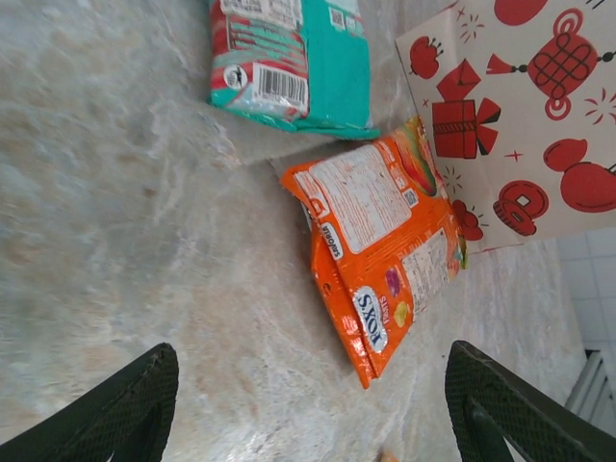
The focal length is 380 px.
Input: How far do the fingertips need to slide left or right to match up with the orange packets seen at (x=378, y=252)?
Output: 4.2 centimetres right.
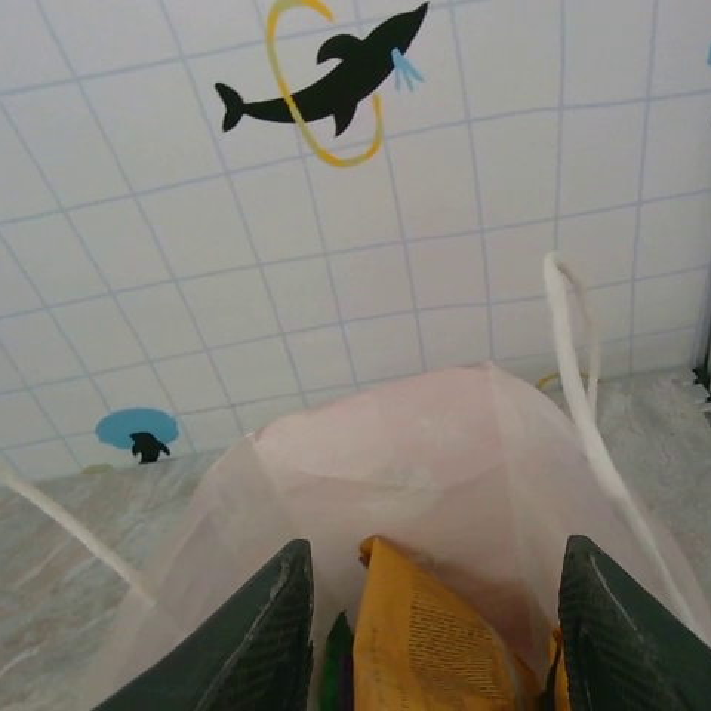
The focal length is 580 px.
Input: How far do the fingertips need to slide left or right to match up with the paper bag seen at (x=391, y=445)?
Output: 1.9 centimetres left.
